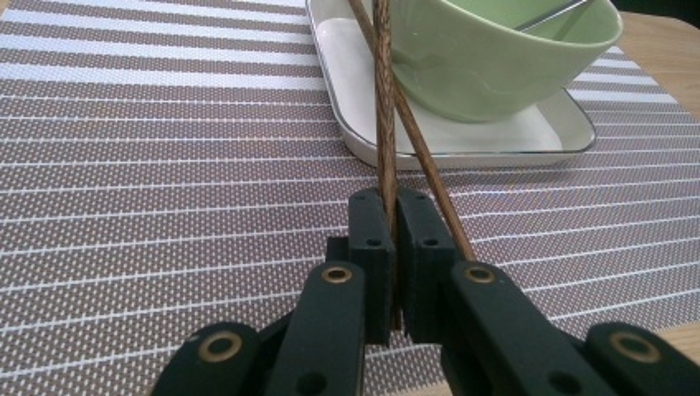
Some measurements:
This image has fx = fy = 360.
Q: Out of pixel (393, 352) and pixel (497, 60), which is closer in?
A: pixel (393, 352)
Q: For pixel (510, 375) and pixel (162, 37), whose distance to the camera is larger?
A: Pixel (162, 37) is the farther one.
Q: For this image, determine the depth of pixel (535, 139).
A: Estimated at 21.0 centimetres.
Q: What's the camera depth reading for pixel (146, 101)?
A: Roughly 16.7 centimetres from the viewpoint.
Q: how far away is pixel (45, 312) from the camera in this shot
A: About 10.9 centimetres.
Q: Taking depth into account, what's the distance between pixel (393, 352) and pixel (510, 375)?
A: 8.1 centimetres
Q: I'm wondering how far pixel (535, 139) is from pixel (497, 60).
A: 8.0 centimetres or so.
